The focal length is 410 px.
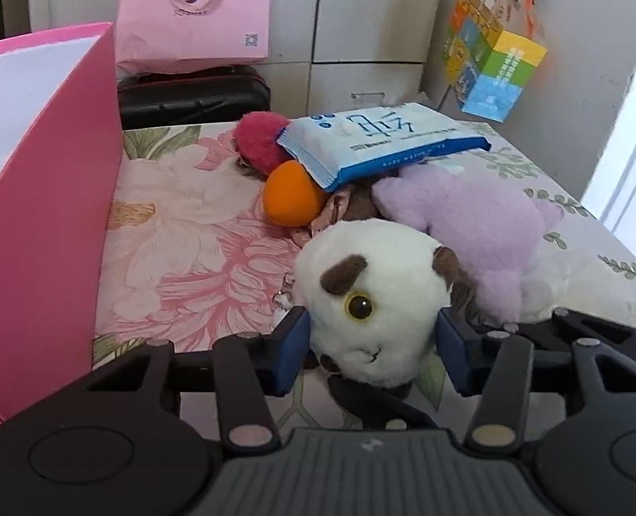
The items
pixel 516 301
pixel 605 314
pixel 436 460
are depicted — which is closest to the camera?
pixel 436 460

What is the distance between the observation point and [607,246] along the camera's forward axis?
0.283 metres

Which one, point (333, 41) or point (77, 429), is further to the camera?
point (333, 41)

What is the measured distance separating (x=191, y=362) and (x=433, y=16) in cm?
115.2

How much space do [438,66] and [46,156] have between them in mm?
1091

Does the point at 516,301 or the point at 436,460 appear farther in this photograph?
the point at 516,301

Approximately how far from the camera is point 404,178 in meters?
0.239

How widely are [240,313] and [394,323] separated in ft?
0.321

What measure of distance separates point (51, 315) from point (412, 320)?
0.137 meters

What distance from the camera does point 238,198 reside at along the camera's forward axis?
0.934 feet

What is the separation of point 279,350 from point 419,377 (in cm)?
10.2

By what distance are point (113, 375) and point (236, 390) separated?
0.028 meters

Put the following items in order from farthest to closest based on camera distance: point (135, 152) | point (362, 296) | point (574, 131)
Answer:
point (574, 131) > point (135, 152) > point (362, 296)

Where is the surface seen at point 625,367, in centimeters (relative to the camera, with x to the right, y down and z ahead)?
(6.8, 2.7, 7.2)

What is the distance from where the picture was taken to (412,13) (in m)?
0.939

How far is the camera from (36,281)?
124 mm

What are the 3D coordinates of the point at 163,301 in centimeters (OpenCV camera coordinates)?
(-8.4, 2.5, 21.3)

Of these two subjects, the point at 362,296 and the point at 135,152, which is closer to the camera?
the point at 362,296

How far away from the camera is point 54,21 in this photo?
0.674m

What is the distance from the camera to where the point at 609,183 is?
0.608 metres

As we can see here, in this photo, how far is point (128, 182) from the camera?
28.8 cm

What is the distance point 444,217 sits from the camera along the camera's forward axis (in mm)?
210

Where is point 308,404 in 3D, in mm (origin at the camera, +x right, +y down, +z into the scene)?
(-5, 66, 179)
